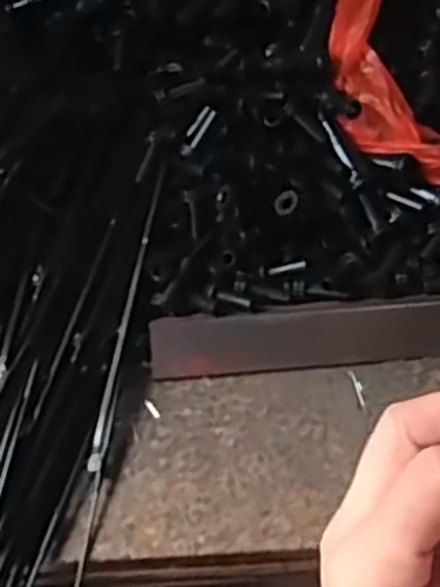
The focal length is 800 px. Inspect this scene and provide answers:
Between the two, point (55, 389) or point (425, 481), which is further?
point (55, 389)

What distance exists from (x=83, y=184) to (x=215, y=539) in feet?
0.78

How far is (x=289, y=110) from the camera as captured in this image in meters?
0.57

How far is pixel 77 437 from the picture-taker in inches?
19.17

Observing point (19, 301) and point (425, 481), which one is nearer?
point (425, 481)

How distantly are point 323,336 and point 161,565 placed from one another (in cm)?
16.4

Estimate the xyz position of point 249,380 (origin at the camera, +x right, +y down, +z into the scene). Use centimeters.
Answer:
(1.9, 5.4, 51.6)

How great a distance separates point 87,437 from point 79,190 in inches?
6.27

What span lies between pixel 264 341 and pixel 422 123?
197 mm

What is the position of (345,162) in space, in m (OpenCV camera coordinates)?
(0.091, -0.094, 0.564)

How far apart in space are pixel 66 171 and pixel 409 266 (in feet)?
0.78

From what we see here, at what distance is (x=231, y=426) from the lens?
1.644 ft

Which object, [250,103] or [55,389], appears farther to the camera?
[250,103]

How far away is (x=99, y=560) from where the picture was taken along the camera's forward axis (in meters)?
0.46

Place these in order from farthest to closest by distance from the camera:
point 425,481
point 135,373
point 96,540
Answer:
point 135,373 > point 96,540 > point 425,481

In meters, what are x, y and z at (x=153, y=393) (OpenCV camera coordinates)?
(-0.041, 0.061, 0.516)

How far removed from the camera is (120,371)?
1.670 ft

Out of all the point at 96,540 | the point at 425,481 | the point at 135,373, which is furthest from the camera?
the point at 135,373

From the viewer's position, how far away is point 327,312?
0.52 m

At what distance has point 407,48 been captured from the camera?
1.933ft

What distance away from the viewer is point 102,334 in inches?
20.04

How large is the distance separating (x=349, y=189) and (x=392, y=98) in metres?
0.08

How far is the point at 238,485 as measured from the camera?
48.0 centimetres
